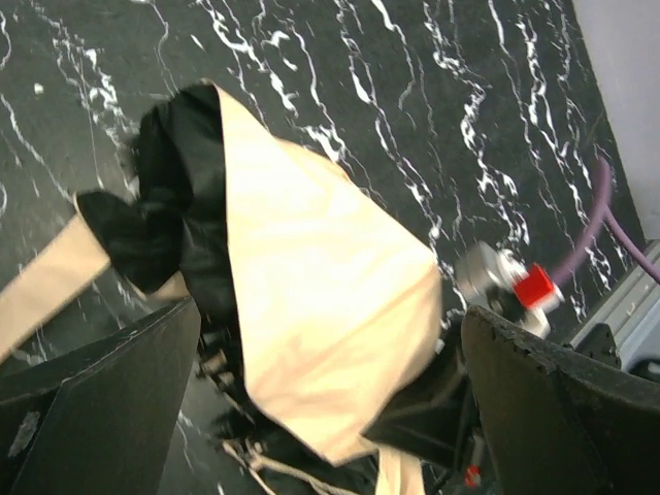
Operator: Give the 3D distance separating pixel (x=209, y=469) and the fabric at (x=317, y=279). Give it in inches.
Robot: 6.3 inches.
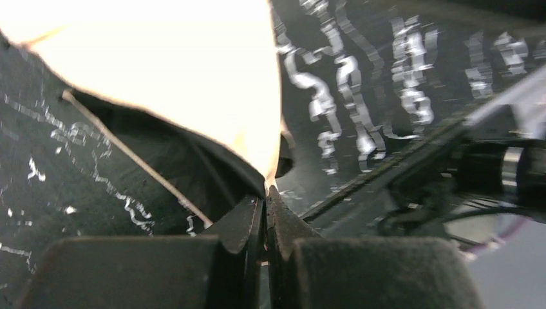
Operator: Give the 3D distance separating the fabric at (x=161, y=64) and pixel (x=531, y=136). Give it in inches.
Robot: 17.0 inches.
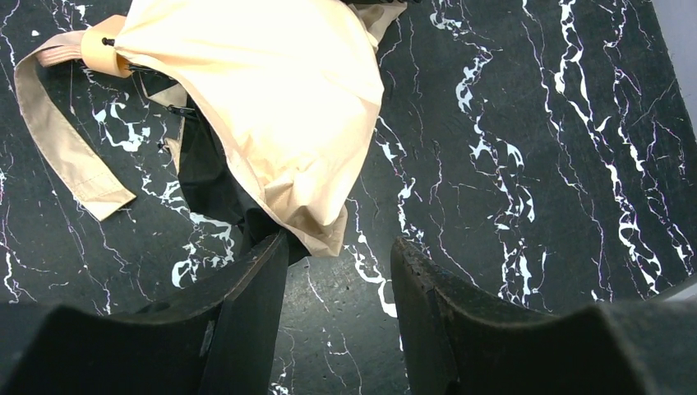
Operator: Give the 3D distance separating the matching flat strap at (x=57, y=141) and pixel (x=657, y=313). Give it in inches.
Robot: 13.0 inches.
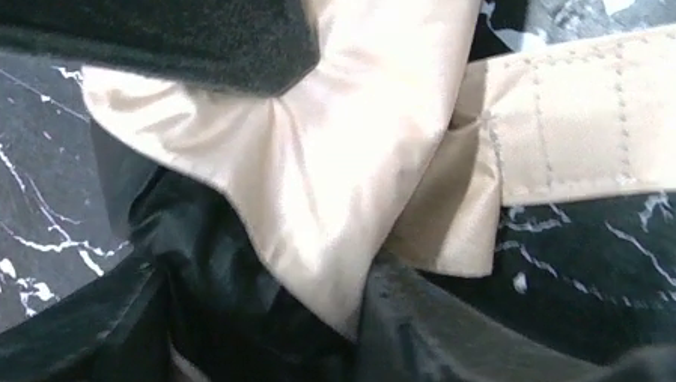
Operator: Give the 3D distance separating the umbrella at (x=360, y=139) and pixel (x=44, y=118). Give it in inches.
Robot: 5.5 inches.
